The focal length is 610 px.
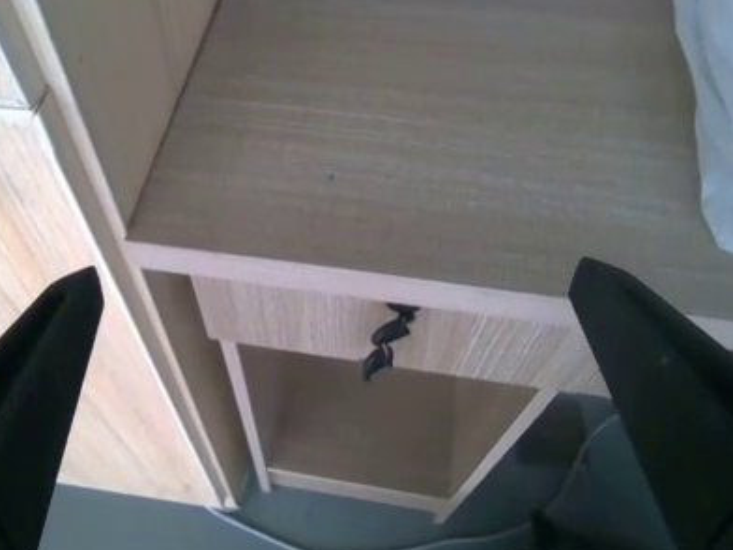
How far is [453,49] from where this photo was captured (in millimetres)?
462

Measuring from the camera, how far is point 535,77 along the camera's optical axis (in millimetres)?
451

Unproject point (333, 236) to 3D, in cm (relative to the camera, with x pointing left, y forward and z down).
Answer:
(2.0, 35.4, -2.1)

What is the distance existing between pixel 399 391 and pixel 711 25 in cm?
61.4

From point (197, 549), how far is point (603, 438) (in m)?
0.641

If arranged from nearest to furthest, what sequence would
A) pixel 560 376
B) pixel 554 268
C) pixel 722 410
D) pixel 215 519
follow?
pixel 722 410, pixel 554 268, pixel 560 376, pixel 215 519

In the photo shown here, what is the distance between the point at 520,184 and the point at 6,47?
0.937ft

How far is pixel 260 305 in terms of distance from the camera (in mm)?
408

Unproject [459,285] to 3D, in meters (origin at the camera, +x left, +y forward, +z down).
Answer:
(-0.048, 0.343, 0.006)

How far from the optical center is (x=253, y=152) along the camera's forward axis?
1.267 feet

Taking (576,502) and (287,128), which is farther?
(576,502)

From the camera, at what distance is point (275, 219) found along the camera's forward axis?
35.8cm

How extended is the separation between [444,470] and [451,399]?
0.103 m

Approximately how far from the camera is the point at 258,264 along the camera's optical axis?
0.346m

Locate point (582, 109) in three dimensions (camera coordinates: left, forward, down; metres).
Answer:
(-0.139, 0.435, -0.108)

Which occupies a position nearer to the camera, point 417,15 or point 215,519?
point 417,15

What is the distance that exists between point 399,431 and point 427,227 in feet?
1.845

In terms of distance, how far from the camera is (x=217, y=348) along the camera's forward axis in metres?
0.563

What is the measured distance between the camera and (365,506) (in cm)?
90.4

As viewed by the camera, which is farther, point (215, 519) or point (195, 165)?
point (215, 519)

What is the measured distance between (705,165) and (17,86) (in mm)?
364

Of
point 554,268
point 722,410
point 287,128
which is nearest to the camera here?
point 722,410

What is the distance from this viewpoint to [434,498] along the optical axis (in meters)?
0.822
